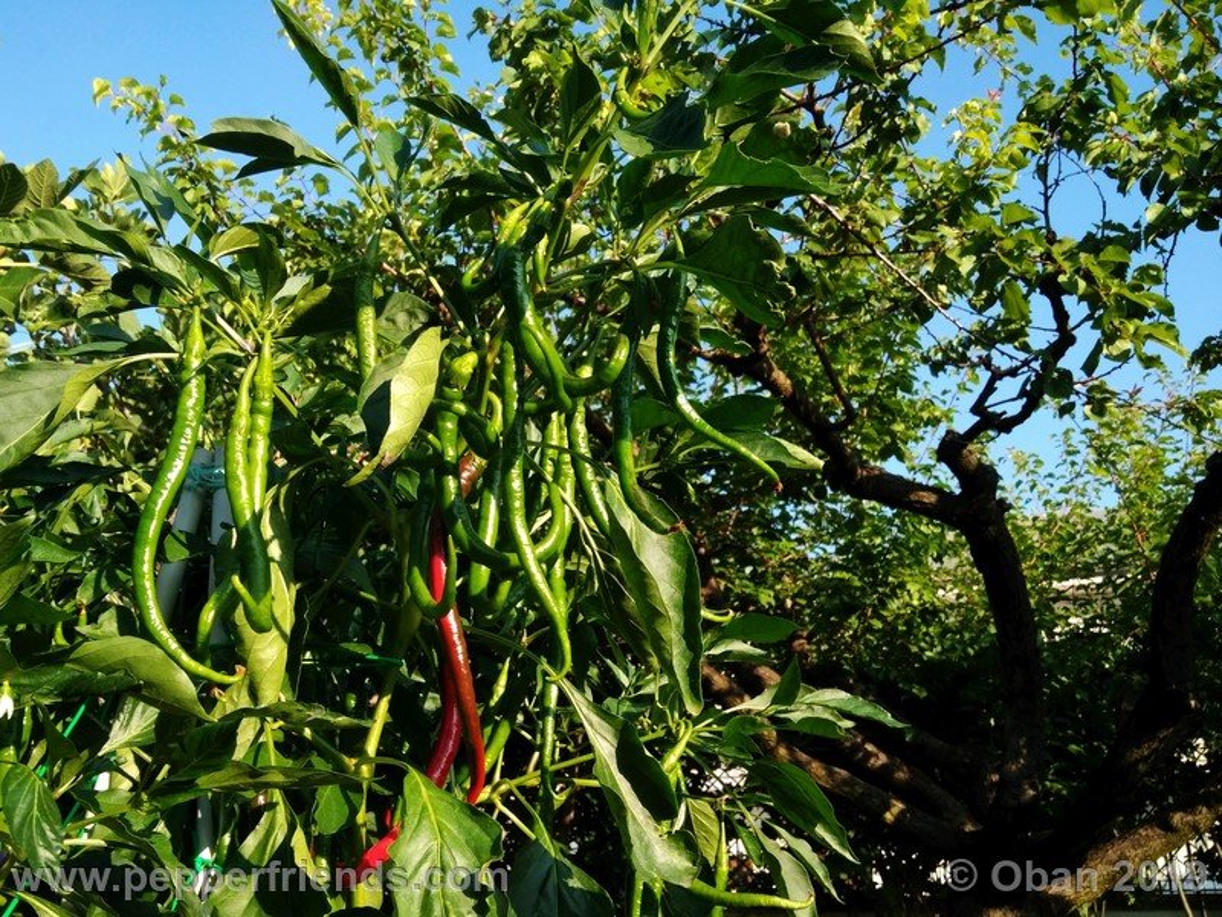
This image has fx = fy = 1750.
Euclidean distance the red chili pepper at pixel (457, 659) to the green leaf at pixel (660, 595)	123 mm
camera range to the green leaf at pixel (660, 595)	950 mm
point (269, 645) to the green chili pepper at pixel (165, 502) straight line	105 mm
viewer distance to the green chili pepper at pixel (165, 502)	919 mm
depth to point (805, 42)	962 mm
